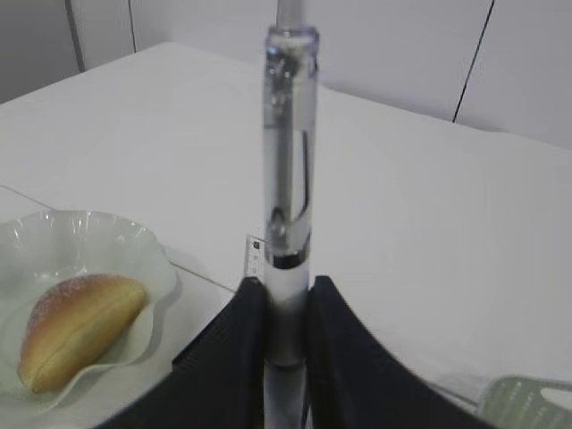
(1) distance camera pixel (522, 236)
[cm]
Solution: 58.5 cm
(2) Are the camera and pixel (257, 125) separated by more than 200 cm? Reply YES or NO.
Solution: NO
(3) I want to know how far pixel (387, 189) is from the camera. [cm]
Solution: 65.6 cm
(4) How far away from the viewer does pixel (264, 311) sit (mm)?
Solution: 106 mm
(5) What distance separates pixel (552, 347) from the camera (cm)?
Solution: 44.2 cm
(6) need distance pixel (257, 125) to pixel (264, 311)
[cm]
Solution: 70.5 cm
